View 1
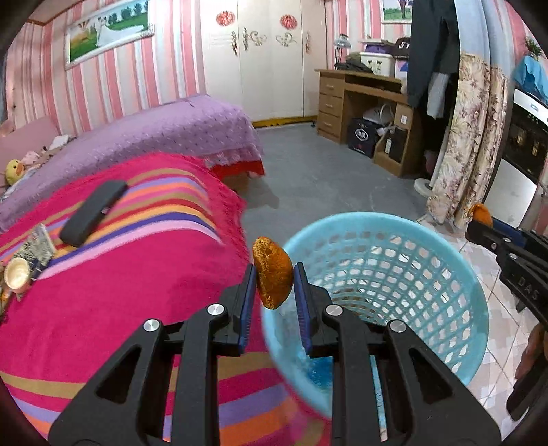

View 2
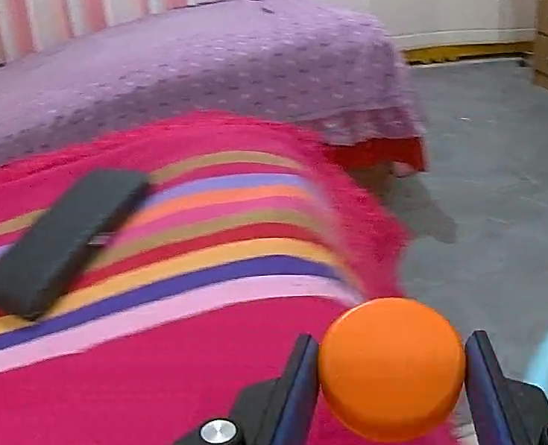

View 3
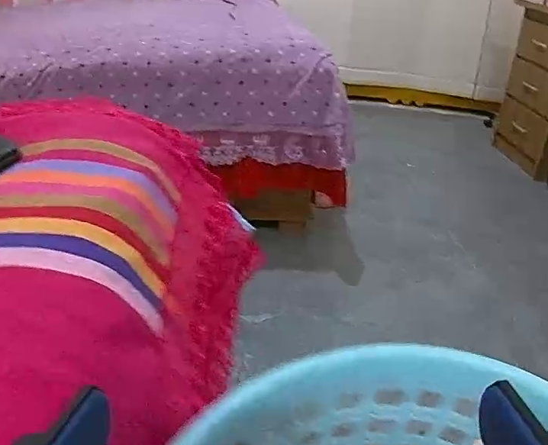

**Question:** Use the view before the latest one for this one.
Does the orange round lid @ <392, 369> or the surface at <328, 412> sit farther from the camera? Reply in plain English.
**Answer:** That would be the surface at <328, 412>.

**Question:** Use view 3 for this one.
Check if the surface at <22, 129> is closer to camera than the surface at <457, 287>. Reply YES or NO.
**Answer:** YES

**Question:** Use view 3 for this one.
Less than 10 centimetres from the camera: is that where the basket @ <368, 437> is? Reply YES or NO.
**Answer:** NO

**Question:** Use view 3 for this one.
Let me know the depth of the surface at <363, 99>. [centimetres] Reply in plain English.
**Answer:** 247.5 centimetres.

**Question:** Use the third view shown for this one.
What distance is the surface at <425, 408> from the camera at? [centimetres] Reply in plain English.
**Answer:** The camera is 24.2 centimetres from the surface at <425, 408>.

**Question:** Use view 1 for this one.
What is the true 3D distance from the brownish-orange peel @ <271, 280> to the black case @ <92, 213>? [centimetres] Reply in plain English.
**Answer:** approx 31.7 centimetres

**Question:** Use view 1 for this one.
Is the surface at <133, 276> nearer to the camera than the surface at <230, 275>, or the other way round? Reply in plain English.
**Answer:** The surface at <133, 276> is the nearer one.

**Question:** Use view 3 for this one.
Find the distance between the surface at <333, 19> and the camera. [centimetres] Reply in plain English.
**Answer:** I'd estimate 224.4 centimetres.

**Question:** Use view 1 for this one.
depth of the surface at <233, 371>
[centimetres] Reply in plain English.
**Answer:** I'd say 12.4 centimetres.

